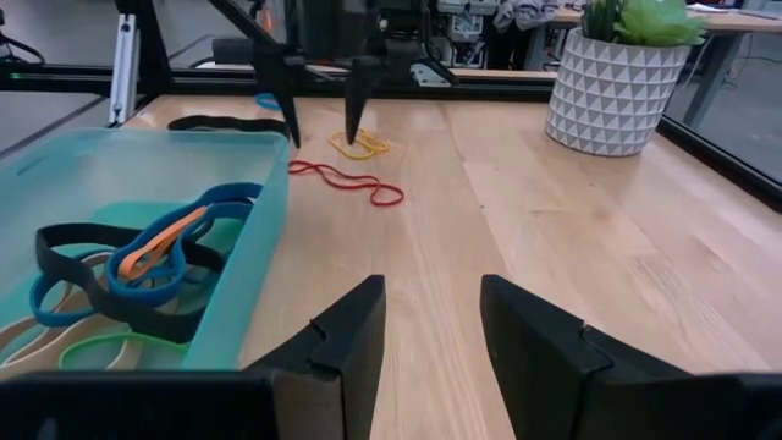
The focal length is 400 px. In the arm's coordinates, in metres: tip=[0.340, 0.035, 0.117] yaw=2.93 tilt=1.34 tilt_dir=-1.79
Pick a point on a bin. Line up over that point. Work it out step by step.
Bin: pixel (244, 196)
Going straight down, the gripper lands: below the image
Offset right in the image ≈ -0.130 m
Offset up in the image ≈ 0.200 m
Image right, in the arm's axes = (cos(yaw), sin(yaw)) = (cos(2.93), sin(2.93)) = (-0.978, 0.210)
Image up, in the arm's axes = (-sin(yaw), cos(yaw)) = (-0.210, -0.978)
Move = offset right × image right + offset up × image up = -0.130 × (-0.978, 0.210) + 0.200 × (-0.210, -0.978) = (0.085, -0.223) m
Goal = tip + move = (0.340, 0.035) + (0.085, -0.223) = (0.425, -0.188) m
Length of the move = √(0.085² + (-0.223)²) = 0.239 m
Lined up before moving (within 0.02 m)? 0.239 ≥ 0.02, so no
